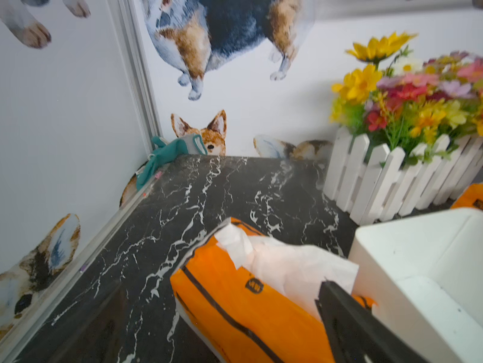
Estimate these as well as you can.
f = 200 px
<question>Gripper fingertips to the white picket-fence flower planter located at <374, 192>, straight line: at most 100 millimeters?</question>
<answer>no</answer>
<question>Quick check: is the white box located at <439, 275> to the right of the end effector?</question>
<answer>yes</answer>
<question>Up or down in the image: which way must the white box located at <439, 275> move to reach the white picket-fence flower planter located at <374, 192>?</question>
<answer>up</answer>
